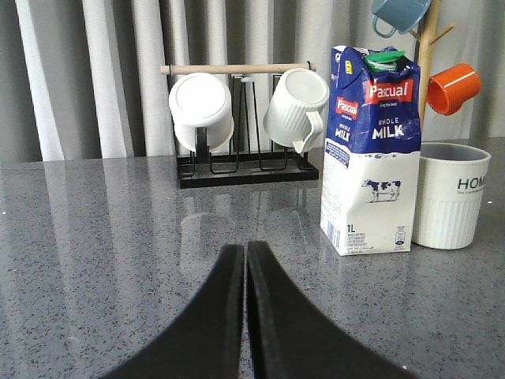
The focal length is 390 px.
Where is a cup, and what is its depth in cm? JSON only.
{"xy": [453, 169], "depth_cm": 37.2}
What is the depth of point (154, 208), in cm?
51.2
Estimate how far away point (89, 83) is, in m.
0.726
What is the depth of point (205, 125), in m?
0.518
